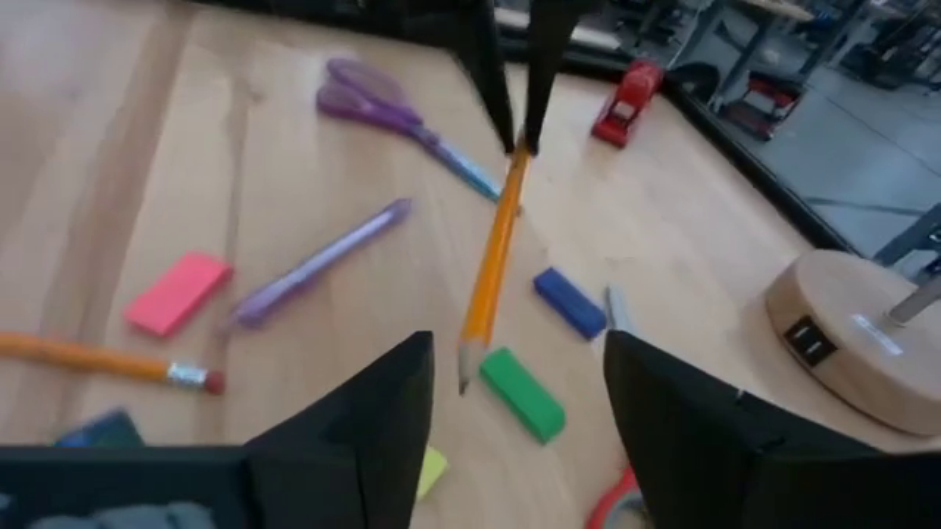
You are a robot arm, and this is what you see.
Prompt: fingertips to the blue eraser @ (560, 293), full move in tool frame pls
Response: 4.2 centimetres right, 6.0 centimetres down and 16.7 centimetres forward.

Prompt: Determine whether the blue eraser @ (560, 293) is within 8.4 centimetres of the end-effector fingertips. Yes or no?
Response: No.

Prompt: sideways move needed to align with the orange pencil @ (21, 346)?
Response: 18.2 centimetres left.

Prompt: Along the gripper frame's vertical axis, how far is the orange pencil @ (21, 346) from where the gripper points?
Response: 3.6 centimetres down.

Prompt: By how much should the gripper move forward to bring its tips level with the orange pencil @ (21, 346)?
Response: About 6.1 centimetres.

